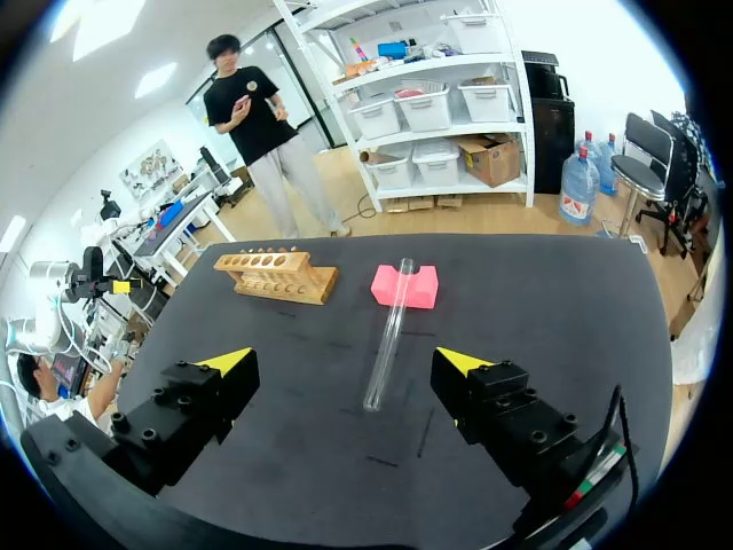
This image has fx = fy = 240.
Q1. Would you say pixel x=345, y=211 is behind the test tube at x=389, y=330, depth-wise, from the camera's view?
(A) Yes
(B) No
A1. (A) Yes

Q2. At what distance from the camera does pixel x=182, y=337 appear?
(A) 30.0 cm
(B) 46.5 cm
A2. (B) 46.5 cm

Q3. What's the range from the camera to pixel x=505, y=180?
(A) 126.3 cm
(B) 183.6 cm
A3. (A) 126.3 cm

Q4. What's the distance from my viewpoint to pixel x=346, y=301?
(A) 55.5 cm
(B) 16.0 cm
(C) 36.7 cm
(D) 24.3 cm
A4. (C) 36.7 cm

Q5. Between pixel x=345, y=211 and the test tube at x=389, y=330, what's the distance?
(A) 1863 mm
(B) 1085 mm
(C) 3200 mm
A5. (A) 1863 mm

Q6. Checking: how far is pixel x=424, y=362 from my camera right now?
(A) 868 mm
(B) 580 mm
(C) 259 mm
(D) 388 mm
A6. (C) 259 mm

